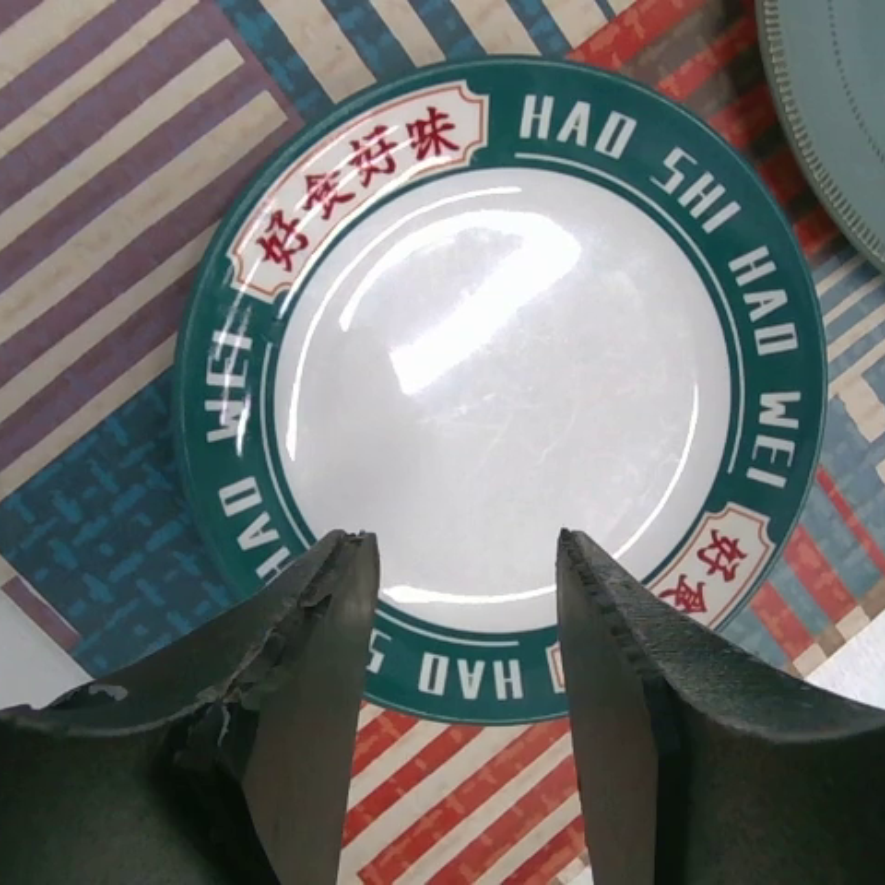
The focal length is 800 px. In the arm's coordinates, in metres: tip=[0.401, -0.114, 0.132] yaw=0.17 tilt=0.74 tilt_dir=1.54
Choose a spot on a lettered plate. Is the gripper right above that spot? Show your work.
Lettered plate: pixel (500, 349)
Going straight down, the gripper lands at: (404, 456)
Offset right in the picture ~ 0.030 m
Offset up in the picture ~ 0.033 m
Picture right, in the arm's axes = (cos(yaw), sin(yaw)) = (cos(0.17), sin(0.17)) = (0.986, 0.169)
Picture up, in the arm's axes = (-sin(yaw), cos(yaw)) = (-0.169, 0.986)
Move = offset right * picture right + offset up * picture up = 0.030 * (0.986, 0.169) + 0.033 * (-0.169, 0.986) = (0.024, 0.038) m
New position = tip + move = (0.401, -0.114) + (0.024, 0.038) = (0.425, -0.076) m
Distance to move = sqrt(0.024**2 + 0.038**2) = 0.045 m
Lined up (within 0.02 m)? 0.045 >= 0.02, so no
